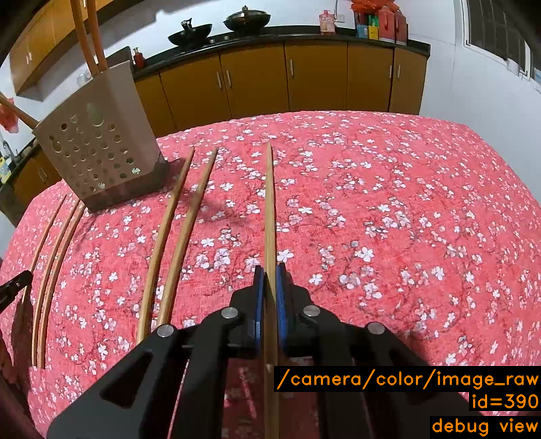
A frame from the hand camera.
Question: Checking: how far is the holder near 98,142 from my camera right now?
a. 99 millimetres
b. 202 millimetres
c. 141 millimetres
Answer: c

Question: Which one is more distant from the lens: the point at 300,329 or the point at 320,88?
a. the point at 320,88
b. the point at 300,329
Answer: a

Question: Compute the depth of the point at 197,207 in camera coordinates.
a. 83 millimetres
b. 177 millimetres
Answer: b

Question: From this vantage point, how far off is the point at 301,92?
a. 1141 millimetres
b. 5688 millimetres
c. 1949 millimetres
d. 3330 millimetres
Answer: a

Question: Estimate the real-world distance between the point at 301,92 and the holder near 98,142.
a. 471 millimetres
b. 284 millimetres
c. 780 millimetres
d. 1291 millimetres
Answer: d

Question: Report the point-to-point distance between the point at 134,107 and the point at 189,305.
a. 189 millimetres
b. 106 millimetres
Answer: a

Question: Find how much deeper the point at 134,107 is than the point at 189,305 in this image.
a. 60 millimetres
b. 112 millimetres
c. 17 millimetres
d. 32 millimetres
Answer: d

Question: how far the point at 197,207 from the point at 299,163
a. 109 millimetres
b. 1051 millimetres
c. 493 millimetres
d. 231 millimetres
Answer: a

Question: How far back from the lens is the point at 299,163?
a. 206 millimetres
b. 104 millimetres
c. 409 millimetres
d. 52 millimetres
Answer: a

